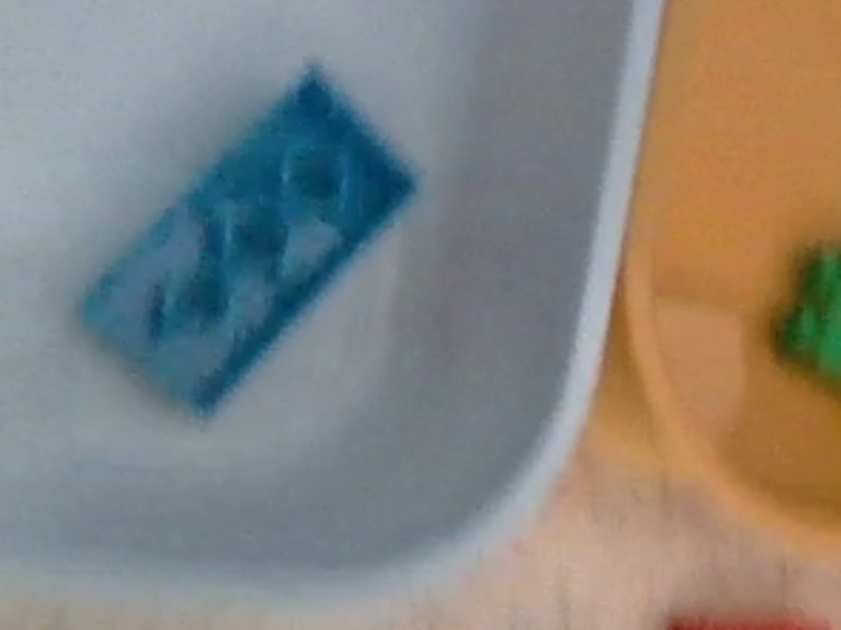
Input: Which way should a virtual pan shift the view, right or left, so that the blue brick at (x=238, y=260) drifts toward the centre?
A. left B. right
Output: A. left
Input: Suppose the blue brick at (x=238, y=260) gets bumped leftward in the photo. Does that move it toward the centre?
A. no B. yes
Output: A. no
